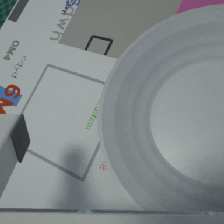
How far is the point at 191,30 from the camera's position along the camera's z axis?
0.157m

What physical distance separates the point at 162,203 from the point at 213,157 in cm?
4.2

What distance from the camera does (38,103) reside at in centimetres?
19.4

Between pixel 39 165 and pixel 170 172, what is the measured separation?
0.098 m

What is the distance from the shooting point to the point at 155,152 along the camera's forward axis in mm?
148

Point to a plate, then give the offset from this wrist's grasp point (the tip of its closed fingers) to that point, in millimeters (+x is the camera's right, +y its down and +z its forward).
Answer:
(184,112), offset (38, -9, 39)

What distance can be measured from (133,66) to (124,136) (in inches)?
1.94

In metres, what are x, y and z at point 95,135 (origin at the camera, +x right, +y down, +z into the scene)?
(-0.012, 0.018, 0.170)

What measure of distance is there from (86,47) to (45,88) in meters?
0.051

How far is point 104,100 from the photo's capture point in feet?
0.500

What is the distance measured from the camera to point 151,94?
6.35 inches

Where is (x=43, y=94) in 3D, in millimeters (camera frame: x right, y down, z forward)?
(-59, -15, 195)

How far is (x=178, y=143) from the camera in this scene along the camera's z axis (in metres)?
0.147

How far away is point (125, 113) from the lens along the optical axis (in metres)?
0.155

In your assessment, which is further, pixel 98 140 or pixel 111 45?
pixel 111 45

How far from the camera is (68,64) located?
19.7 cm

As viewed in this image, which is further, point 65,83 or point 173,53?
point 65,83
